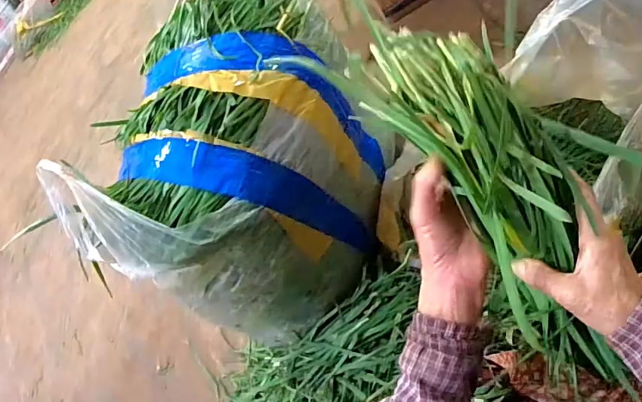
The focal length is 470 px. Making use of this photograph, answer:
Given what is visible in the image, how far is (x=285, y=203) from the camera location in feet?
2.106

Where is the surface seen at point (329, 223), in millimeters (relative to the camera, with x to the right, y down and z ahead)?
(13, 35, 733)

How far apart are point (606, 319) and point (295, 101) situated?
45.4 centimetres

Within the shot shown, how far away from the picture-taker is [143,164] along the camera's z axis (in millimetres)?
663

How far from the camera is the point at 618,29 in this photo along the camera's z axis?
523 millimetres

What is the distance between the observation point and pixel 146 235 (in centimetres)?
53.9

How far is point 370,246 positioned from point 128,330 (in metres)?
0.890

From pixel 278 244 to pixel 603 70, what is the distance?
21.36 inches

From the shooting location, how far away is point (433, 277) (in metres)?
0.382

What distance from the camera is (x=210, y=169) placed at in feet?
1.875

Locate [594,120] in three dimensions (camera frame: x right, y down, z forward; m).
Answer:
(0.549, -0.148, 0.813)

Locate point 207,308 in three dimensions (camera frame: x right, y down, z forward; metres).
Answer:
(-0.188, 0.179, 0.733)

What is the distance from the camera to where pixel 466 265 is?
0.373 meters

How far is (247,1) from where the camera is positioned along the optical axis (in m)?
0.618

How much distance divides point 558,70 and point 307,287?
52.7 cm

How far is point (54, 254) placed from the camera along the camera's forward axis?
1730 mm
